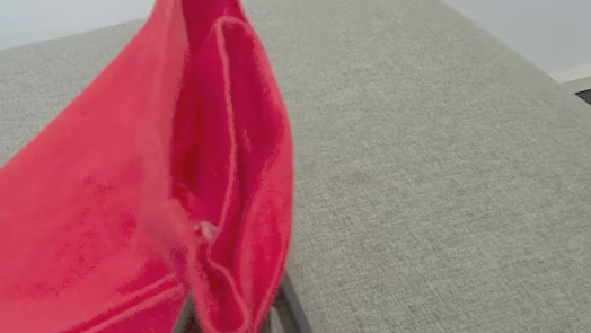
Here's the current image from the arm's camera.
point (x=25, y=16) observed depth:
21.1 inches
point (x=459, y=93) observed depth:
11.7 inches
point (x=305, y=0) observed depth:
16.3 inches
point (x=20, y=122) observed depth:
11.3 inches
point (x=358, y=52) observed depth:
13.2 inches
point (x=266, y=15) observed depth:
15.4 inches
